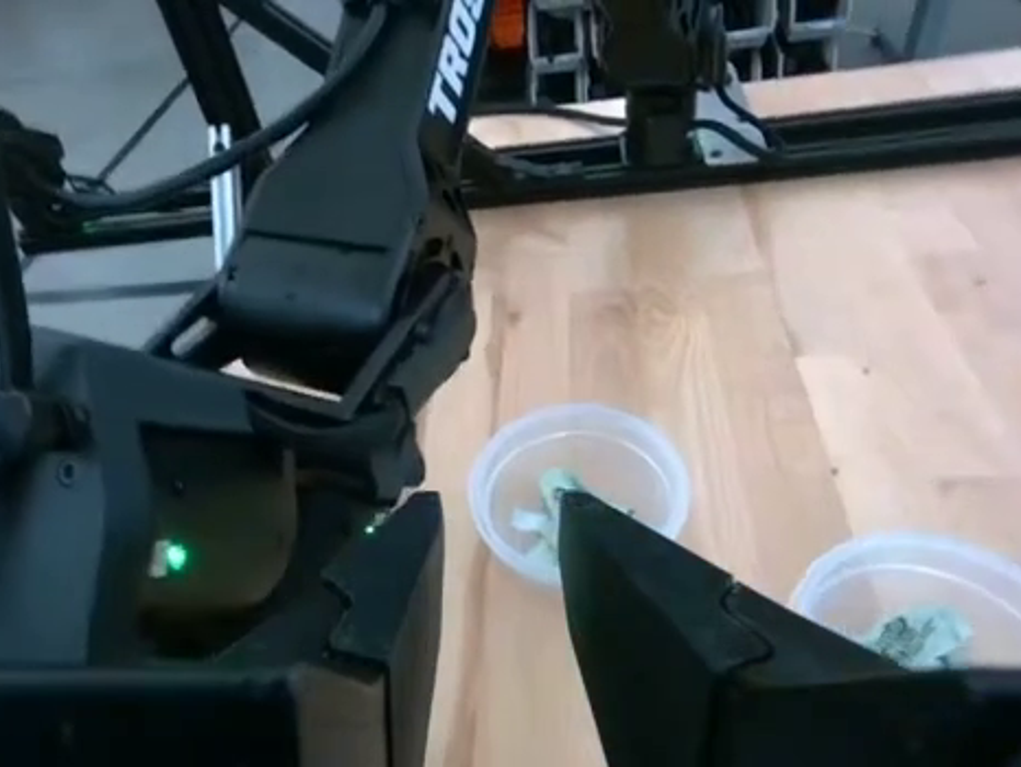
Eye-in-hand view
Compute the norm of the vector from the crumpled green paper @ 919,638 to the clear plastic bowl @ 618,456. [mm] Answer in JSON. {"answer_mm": 153}
